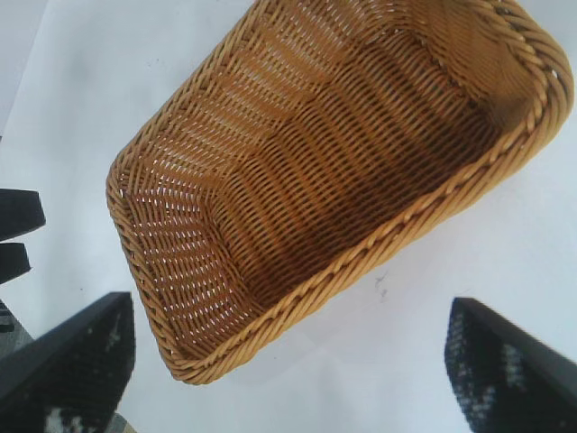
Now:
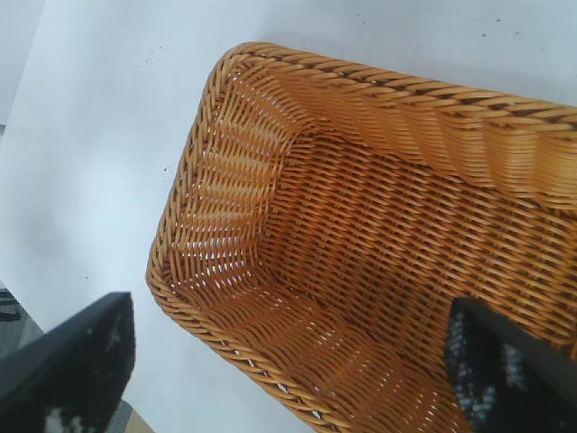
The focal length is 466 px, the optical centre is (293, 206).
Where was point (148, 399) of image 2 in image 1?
[139, 412]
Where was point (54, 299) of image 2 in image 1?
[46, 311]
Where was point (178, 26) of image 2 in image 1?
[173, 42]
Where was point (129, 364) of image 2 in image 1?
on the gripper
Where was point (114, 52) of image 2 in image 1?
[109, 66]
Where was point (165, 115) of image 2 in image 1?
hidden
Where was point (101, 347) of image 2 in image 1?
on the gripper
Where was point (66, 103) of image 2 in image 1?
[61, 115]
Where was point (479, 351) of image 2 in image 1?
on the gripper
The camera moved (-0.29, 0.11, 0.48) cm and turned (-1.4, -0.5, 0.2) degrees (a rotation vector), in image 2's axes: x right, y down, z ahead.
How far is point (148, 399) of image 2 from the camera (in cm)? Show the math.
In image 1: (139, 412)
Lens distortion: small
With the camera's turn undone = (139, 412) rotated by (1.4, 0.5, -0.2) degrees = (146, 398)
Parallax in x = 146 - 148 = -2 px, too small to triangulate
Estimated depth ~ 43.6 cm
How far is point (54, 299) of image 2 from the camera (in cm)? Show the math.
In image 1: (46, 311)
Lens distortion: small
With the camera's turn undone = (46, 311) rotated by (1.4, 0.5, -0.2) degrees = (53, 299)
Parallax in x = 53 - 54 = -1 px, too small to triangulate
Estimated depth ~ 52.4 cm
